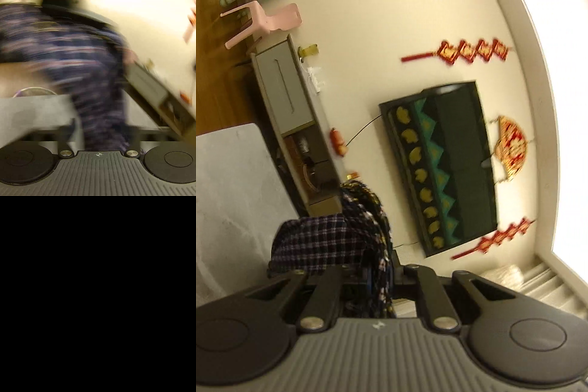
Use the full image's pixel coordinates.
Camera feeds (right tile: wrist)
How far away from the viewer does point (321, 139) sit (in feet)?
4.364

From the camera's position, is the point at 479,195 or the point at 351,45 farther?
the point at 479,195

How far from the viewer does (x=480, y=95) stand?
1.637 meters

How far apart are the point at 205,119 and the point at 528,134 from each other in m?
2.465

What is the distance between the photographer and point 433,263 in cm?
216.3

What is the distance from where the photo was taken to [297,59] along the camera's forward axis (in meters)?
1.088

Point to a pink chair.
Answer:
(266, 21)

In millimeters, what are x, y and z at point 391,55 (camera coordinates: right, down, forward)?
(9, -1034, 1422)

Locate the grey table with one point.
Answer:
(197, 196)

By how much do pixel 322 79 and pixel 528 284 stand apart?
2.956 metres

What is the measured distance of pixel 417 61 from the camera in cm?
146.7

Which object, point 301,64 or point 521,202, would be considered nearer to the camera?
point 301,64

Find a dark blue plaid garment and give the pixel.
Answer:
(329, 237)

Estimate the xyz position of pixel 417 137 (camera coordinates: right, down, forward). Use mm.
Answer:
(185, -426, 1598)

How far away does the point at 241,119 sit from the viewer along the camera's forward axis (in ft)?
3.520

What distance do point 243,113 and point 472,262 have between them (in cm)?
246.3

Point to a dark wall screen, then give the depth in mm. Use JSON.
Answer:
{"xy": [453, 168], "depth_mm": 1726}

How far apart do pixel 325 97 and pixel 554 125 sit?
1944mm

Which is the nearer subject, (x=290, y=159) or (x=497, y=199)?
(x=290, y=159)

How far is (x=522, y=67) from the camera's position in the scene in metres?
1.595

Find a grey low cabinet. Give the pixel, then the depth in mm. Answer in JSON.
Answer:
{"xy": [285, 87], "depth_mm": 1133}

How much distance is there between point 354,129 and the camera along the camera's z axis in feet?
5.240
